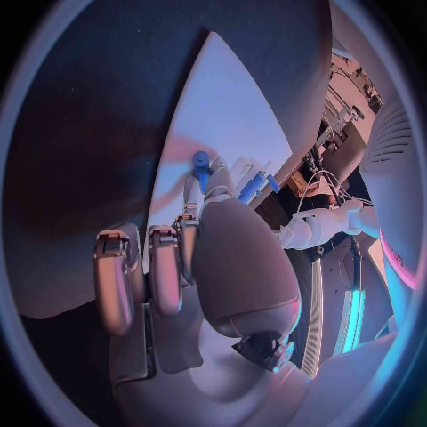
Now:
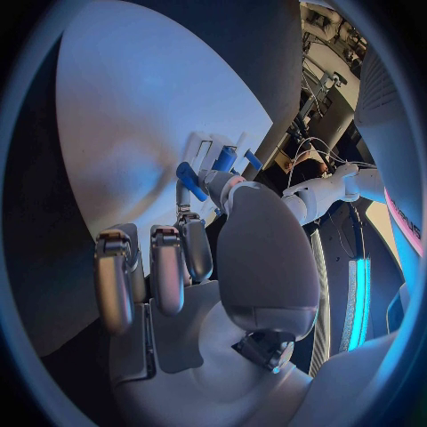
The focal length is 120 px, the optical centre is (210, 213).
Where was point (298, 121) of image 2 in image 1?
[313, 151]
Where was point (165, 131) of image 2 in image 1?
[227, 152]
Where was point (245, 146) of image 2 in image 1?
[269, 170]
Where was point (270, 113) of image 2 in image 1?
[291, 143]
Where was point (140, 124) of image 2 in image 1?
[217, 144]
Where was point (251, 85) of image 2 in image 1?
[283, 127]
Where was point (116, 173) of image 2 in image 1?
[190, 173]
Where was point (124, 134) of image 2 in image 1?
[207, 148]
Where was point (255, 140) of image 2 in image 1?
[276, 166]
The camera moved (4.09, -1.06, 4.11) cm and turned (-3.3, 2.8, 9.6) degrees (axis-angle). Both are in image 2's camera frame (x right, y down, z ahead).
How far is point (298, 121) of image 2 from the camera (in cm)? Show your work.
In image 1: (313, 151)
Lens distortion: too large to triangulate
Depth ≈ 54.6 cm
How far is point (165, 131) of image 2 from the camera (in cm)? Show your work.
In image 1: (227, 152)
Lens distortion: too large to triangulate
Depth ≈ 8.7 cm
